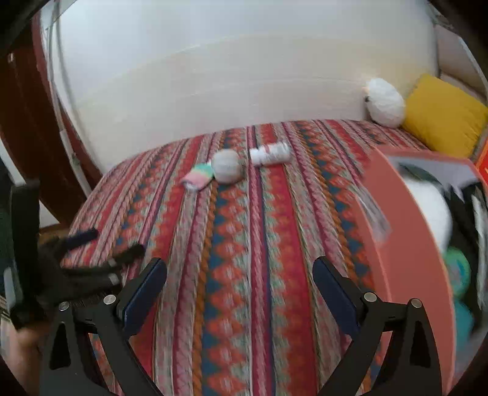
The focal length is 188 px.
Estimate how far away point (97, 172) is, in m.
0.712
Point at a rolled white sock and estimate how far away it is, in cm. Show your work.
Position in the image: (270, 153)
Endpoints: (269, 144), (273, 165)
Apparent span = √((273 - 269)² + (165 - 144)²) = 21 px
Actual span ≈ 4.5 cm
Depth = focal length × actual span / apparent span = 188 × 4.5 / 21 = 40.3 cm
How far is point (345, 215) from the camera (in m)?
0.279
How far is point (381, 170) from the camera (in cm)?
20.4
